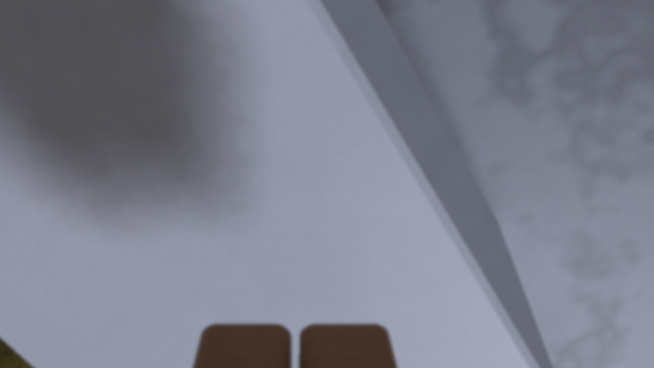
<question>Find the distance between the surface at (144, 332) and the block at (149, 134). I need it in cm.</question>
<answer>3 cm</answer>
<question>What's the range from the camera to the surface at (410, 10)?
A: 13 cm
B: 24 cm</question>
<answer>A</answer>
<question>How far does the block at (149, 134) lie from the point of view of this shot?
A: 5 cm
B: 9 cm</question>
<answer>B</answer>
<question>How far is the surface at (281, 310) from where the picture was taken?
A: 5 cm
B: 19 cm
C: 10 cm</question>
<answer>C</answer>
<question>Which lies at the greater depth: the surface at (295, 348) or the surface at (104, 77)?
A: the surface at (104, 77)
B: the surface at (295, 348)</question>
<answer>B</answer>
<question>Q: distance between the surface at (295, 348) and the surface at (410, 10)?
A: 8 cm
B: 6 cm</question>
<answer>B</answer>
